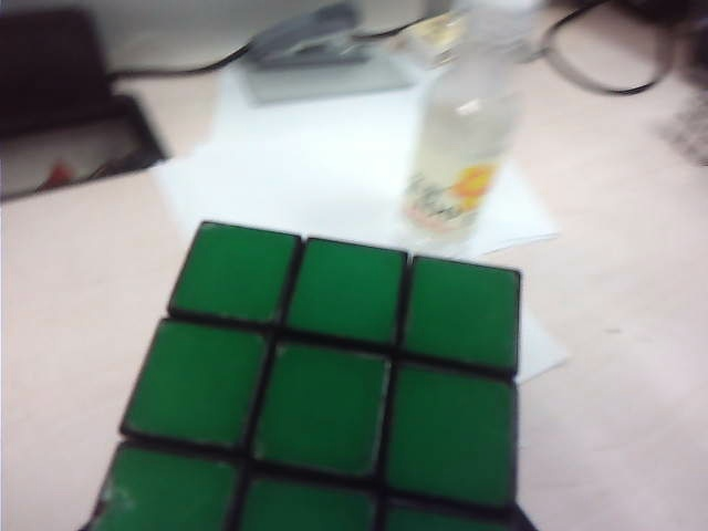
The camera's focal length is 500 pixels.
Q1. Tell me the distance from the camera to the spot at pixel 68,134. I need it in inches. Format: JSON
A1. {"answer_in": 17.8}

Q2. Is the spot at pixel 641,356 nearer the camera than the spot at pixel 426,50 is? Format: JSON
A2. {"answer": true}

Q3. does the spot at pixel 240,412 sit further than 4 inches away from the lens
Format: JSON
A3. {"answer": false}

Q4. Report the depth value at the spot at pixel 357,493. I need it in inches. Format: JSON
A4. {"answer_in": 2.6}

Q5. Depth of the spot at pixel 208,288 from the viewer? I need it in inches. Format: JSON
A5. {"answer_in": 3.0}

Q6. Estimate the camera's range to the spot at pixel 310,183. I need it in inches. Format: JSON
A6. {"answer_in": 17.7}

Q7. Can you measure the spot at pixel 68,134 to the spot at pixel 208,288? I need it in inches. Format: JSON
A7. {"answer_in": 18.2}

